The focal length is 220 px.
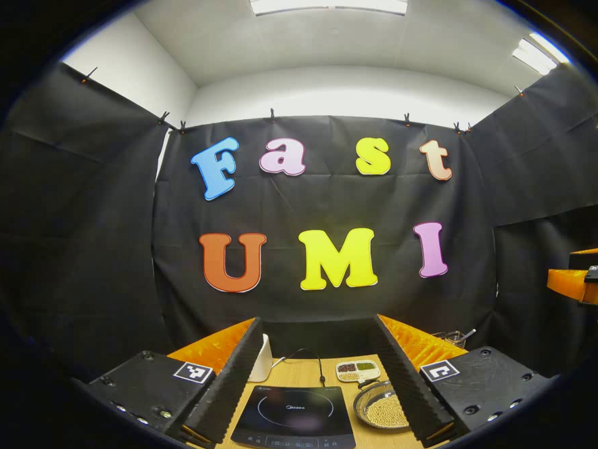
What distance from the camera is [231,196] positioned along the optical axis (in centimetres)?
99.8

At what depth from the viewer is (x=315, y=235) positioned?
96.0cm

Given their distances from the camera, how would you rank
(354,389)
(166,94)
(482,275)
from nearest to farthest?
(354,389), (482,275), (166,94)

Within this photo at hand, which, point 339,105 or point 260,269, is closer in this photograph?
point 260,269

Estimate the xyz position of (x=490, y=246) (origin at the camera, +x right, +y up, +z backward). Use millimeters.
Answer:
(1038, -135, -835)

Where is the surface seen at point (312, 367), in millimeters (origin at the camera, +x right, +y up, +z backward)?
(39, -658, -700)

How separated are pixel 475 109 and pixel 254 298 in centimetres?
279.7

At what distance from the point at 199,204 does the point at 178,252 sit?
28.4cm

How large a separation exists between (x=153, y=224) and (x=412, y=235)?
1314 millimetres

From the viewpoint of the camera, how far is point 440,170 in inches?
38.63

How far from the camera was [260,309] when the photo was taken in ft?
2.93

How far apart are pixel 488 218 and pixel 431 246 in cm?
45.8

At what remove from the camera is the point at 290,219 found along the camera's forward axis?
3.203 feet

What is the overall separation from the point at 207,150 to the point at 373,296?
47.15 inches

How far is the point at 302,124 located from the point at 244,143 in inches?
13.13

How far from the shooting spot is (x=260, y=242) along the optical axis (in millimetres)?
955

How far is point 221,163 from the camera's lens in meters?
1.03

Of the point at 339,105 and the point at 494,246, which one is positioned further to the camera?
the point at 339,105

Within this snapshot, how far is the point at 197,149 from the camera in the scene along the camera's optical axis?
3.475 feet

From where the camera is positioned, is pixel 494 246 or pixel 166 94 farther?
pixel 166 94

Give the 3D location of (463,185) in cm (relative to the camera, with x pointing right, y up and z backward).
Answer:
(94.5, 26.0, -96.9)

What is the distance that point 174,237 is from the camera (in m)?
0.95

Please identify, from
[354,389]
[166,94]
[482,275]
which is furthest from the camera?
[166,94]
